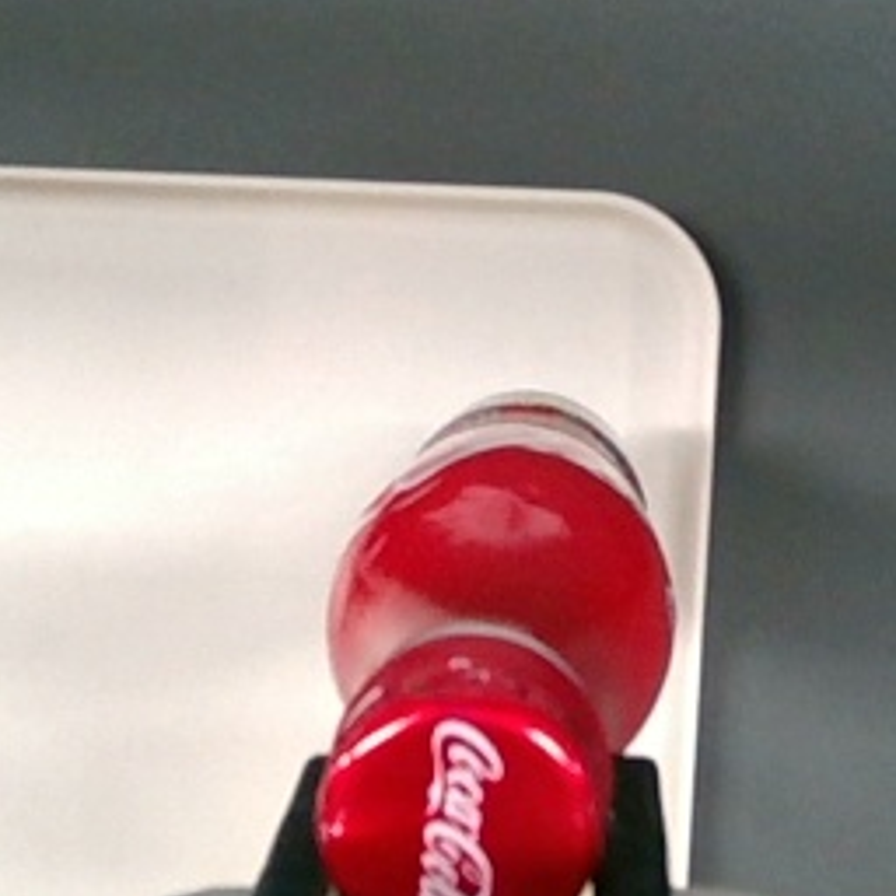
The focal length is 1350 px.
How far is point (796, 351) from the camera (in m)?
0.365
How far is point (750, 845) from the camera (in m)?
0.363
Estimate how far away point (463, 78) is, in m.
0.374
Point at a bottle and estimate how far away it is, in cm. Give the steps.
Pixel: (505, 586)
Endpoints: (330, 620), (638, 727)
Apparent span = sqrt((638 - 330)^2 + (727 - 620)^2) = 326 px
True span ≈ 4.1 cm
Depth = focal length * true span / apparent span = 1350 * 4.1 / 326 = 17.0 cm
